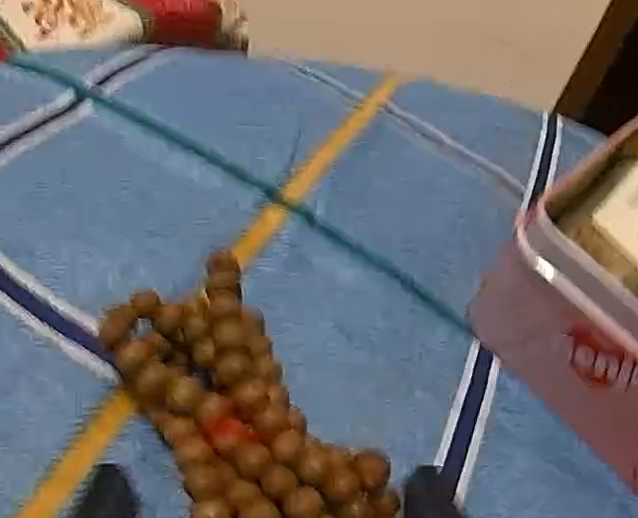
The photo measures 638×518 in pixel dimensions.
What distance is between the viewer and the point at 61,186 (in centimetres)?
16.0

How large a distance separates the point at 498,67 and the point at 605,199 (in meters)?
1.029

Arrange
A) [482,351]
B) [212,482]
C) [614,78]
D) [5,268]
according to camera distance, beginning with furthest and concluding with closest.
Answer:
[614,78], [482,351], [5,268], [212,482]

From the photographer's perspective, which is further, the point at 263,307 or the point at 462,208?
the point at 462,208

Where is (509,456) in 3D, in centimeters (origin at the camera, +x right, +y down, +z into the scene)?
(5.2, 5.2, 15.4)

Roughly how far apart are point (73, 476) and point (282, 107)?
0.150 metres

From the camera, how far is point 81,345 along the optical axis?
13.3 centimetres

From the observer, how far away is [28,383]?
0.400 feet

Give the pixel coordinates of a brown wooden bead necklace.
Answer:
(258,472)

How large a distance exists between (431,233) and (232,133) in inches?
2.91

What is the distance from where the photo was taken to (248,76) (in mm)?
227

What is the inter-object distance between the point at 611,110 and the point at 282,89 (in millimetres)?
2560

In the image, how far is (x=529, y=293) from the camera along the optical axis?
162 millimetres

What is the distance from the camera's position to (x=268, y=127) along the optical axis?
0.682ft

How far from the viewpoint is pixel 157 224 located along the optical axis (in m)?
0.164

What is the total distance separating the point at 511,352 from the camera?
0.573 feet

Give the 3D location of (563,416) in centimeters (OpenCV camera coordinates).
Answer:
(7.4, 4.5, 16.8)

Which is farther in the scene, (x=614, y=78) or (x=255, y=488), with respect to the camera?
(x=614, y=78)
